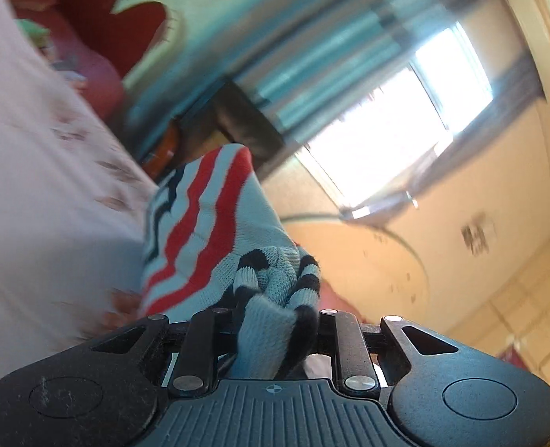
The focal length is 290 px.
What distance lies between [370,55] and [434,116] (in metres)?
0.660

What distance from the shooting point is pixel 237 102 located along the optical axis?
129.7cm

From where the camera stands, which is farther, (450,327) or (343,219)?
(450,327)

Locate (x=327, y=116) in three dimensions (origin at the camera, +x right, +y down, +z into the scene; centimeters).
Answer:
(28.5, -57.8, 150.2)

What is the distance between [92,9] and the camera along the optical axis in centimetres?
104.5

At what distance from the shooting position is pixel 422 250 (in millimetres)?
2085

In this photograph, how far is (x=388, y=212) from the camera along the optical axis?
185.5cm

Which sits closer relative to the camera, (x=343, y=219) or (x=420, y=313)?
(x=343, y=219)

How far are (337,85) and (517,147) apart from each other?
167.4cm

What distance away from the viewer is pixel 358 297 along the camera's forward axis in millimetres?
2194

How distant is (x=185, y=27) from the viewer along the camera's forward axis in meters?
1.270

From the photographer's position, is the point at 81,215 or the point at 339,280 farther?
the point at 339,280

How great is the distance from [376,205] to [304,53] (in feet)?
3.477

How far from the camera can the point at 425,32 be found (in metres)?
1.304

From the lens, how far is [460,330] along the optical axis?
8.694 ft

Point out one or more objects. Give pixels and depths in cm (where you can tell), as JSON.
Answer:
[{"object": "sweater", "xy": [204, 231]}, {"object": "pale floral bed sheet", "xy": [31, 192], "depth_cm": 18.8}, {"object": "bright window", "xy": [392, 125]}]

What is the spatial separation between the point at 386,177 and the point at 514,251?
186.8 centimetres

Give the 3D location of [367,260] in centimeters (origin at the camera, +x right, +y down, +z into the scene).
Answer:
(66.8, 26.8, 204.3)
